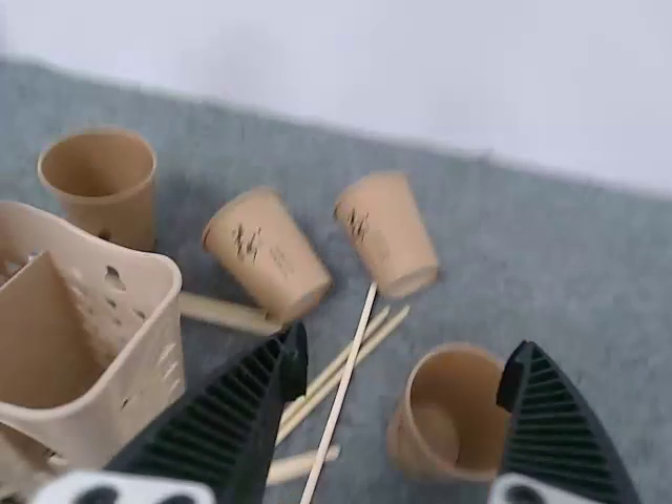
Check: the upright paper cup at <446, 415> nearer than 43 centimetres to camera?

Yep

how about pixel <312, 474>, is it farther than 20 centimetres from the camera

Yep

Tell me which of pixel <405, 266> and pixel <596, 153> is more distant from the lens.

Pixel <596, 153>

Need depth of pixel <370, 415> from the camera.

Roughly 33.7 centimetres

